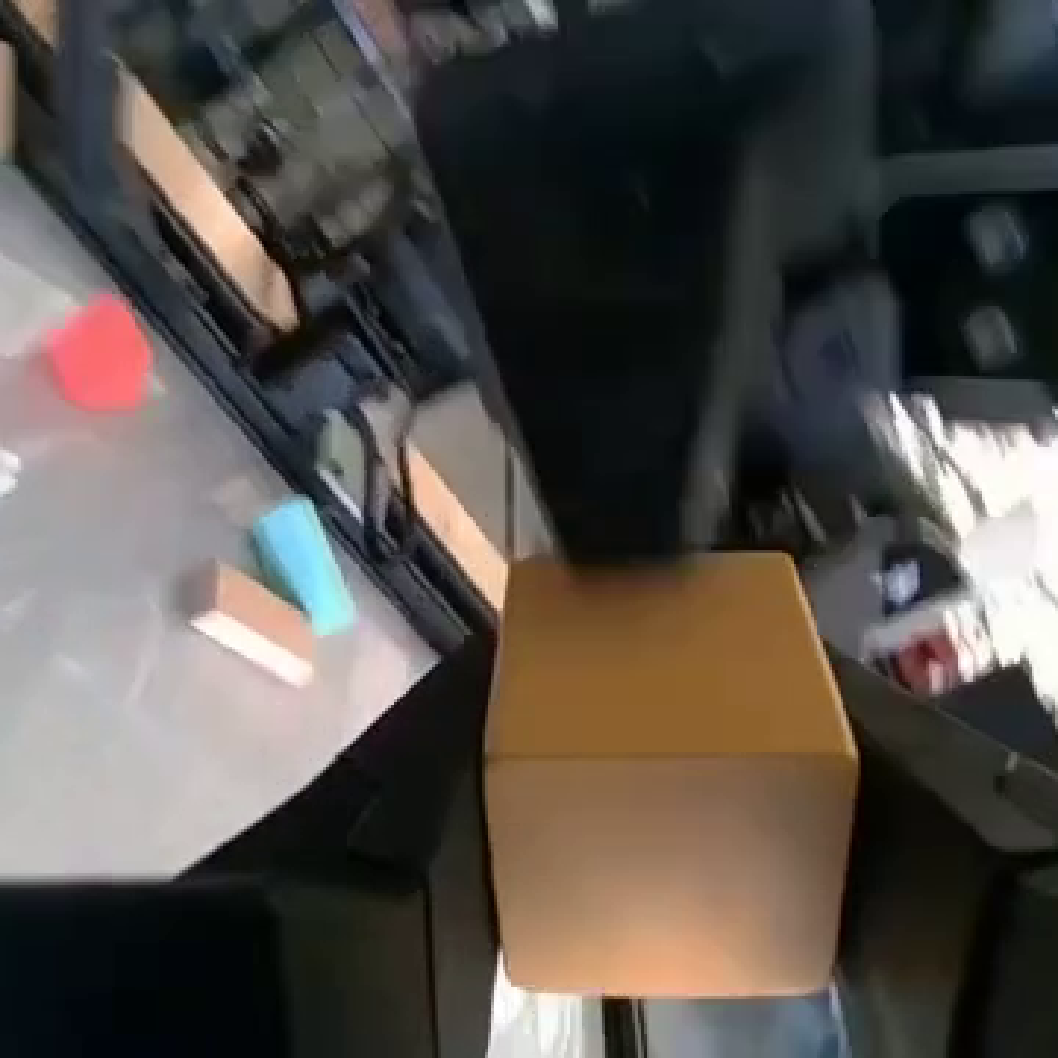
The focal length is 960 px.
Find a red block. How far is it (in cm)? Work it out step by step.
Position in the image: (95, 348)
Endpoints: (72, 317), (133, 408)
Apparent size = √((133 - 72)² + (408 - 317)²) = 110 px
Physical size ≈ 4.3 cm
Depth = focal length · physical size / apparent size = 960 · 4.3 / 110 = 37.5 cm
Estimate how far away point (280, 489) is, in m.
0.50
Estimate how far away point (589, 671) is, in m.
0.09
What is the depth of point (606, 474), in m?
0.10
